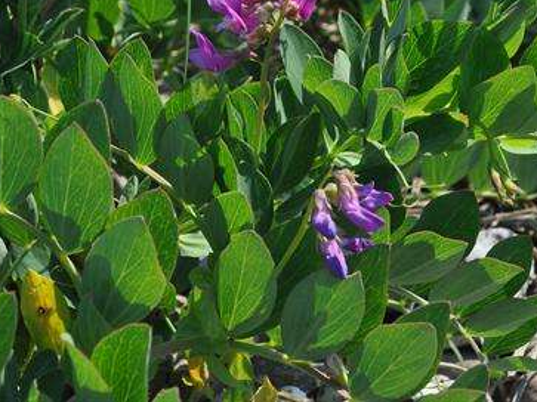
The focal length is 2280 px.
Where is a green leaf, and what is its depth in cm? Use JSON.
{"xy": [74, 189], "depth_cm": 71.0}
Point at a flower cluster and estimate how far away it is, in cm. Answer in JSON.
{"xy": [256, 3], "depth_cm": 74.1}
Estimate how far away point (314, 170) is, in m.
0.79
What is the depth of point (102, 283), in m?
0.70
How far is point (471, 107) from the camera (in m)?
0.78
